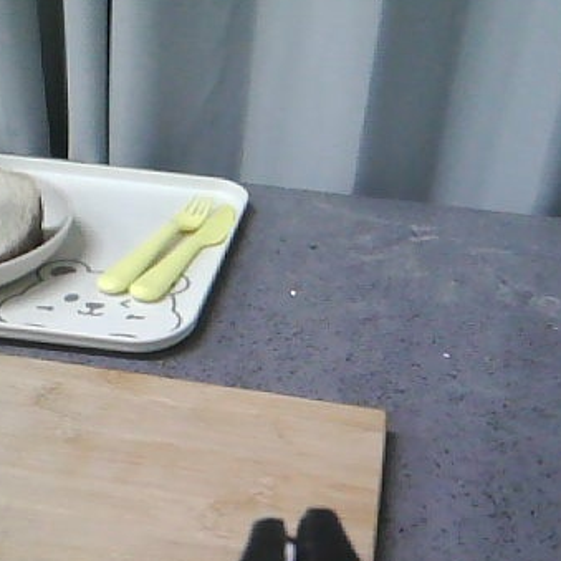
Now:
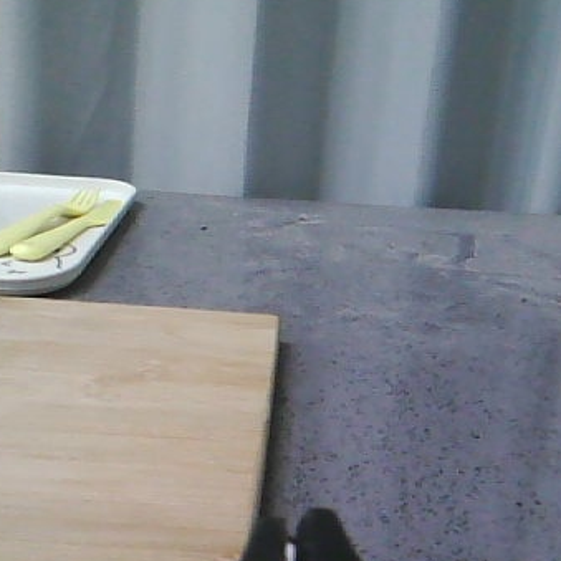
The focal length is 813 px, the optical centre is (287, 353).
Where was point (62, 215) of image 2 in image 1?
[177, 232]
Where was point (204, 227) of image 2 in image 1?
[313, 245]
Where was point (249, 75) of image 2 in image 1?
[369, 71]
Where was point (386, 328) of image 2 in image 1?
[493, 413]
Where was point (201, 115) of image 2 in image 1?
[316, 107]
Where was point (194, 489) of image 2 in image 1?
out of view
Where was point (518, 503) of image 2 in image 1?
out of view
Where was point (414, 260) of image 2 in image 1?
[527, 305]
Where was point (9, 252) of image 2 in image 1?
[128, 290]
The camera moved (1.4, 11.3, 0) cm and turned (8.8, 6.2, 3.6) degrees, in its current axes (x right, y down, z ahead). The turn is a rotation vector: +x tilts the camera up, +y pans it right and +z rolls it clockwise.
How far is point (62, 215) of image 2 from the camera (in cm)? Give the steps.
In image 1: (177, 232)
Lens distortion: small
With the camera's turn undone = (177, 232) rotated by (-8.8, -6.2, -3.6) degrees = (84, 367)
Parallax in y = 367 − 215 = 152 px
Pixels from centre = 367 − 353 = 14 px
Depth = (focal length × move down − pixels from centre × move ahead) / parallax = (813 × 11.3 − 14 × 0) / 152 = (9186.9 − 0) / 152 = 9186.9 / 152 = 60.4 cm
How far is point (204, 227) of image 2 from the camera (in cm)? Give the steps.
In image 1: (313, 245)
Lens distortion: small
With the camera's turn undone = (313, 245) rotated by (-8.8, -6.2, -3.6) degrees = (222, 372)
Parallax in y = 372 − 227 = 145 px
Pixels from centre = 372 − 353 = 19 px
Depth = (focal length × move down − pixels from centre × move ahead) / parallax = (813 × 11.3 − 19 × 0) / 145 = (9186.9 − 0) / 145 = 9186.9 / 145 = 63.4 cm
